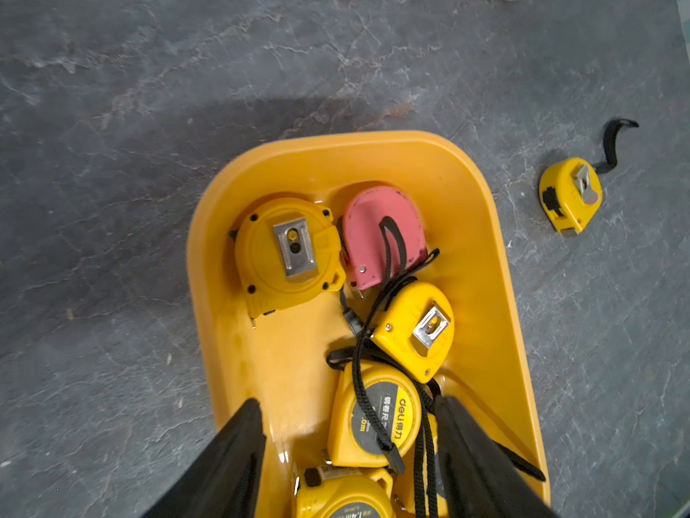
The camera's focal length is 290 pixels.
Which of the tape measure at pixel <288, 246> or the clip-up yellow measure at pixel <568, 187> is nearest the gripper's fingertips?
Answer: The tape measure.
